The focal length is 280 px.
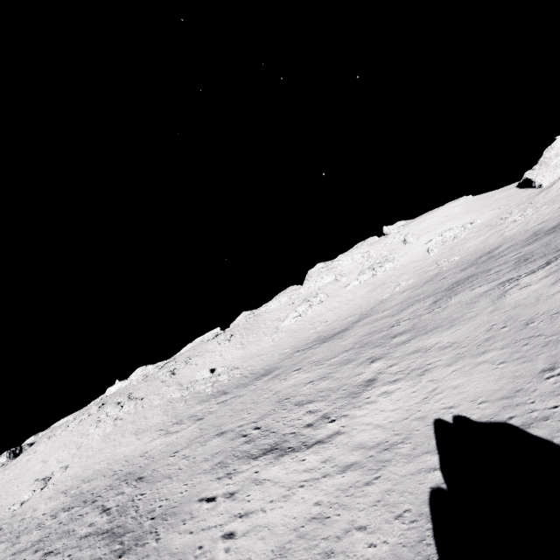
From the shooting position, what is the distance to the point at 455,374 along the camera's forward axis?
1482cm

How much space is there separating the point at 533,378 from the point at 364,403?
838cm

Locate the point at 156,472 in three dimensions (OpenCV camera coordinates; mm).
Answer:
(-9279, 14460, 20984)

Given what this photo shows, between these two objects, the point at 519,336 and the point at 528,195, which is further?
the point at 528,195

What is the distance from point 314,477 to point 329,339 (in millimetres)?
25152

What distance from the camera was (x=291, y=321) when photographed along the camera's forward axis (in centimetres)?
5591

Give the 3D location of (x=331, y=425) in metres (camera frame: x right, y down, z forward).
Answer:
(3.02, 8.60, 16.53)

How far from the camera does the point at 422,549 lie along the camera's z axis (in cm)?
778

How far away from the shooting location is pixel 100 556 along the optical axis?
14086mm

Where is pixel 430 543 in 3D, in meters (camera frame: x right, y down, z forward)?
(4.19, 7.37, 7.82)

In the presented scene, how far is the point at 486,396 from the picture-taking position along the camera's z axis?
12211 mm

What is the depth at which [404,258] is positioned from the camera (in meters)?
58.9

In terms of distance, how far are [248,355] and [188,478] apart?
2991 centimetres

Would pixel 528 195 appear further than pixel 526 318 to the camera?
Yes

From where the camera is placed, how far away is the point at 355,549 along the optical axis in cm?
877

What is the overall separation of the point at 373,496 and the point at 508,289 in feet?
58.9

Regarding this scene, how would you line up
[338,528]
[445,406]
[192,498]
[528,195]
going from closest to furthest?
[338,528] → [445,406] → [192,498] → [528,195]

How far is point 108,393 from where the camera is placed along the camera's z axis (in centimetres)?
6066

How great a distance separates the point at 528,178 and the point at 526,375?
61.3m

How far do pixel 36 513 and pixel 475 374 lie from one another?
38198mm

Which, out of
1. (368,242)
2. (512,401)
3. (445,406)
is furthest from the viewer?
(368,242)

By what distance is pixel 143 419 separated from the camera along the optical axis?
123ft

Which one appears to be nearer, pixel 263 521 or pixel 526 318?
pixel 263 521
